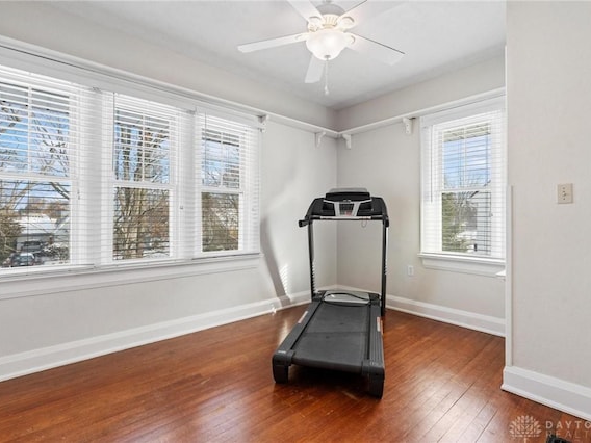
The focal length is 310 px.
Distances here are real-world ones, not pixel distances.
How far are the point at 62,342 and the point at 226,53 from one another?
2.96m

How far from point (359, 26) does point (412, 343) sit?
111 inches

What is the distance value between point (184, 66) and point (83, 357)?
110 inches

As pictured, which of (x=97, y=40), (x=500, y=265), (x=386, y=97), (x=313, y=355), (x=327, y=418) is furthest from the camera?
(x=386, y=97)

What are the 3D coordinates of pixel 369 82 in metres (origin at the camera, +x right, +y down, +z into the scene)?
(0.89, -1.67, 3.75)

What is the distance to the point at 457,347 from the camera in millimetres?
2743

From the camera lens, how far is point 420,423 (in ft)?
5.67

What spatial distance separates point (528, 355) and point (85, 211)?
3395 mm

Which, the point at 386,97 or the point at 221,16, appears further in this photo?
the point at 386,97

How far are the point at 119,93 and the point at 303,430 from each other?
115 inches

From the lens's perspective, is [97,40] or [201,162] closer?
[97,40]

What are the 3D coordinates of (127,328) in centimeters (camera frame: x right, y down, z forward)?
(-149, 95, 275)

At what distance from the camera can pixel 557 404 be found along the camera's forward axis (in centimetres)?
188

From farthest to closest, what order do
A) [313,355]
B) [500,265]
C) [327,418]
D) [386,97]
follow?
[386,97] → [500,265] → [313,355] → [327,418]

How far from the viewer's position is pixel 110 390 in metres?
2.05

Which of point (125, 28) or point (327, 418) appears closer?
point (327, 418)

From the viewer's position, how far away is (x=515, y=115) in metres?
2.06

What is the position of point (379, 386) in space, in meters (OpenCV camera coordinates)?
(0.52, 1.02, 1.94)

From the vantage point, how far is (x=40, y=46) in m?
2.30

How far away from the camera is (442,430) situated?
1.68 metres

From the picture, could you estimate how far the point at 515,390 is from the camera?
2.02 m

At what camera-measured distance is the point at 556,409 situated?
1863 mm

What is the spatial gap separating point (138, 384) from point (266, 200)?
89.6 inches
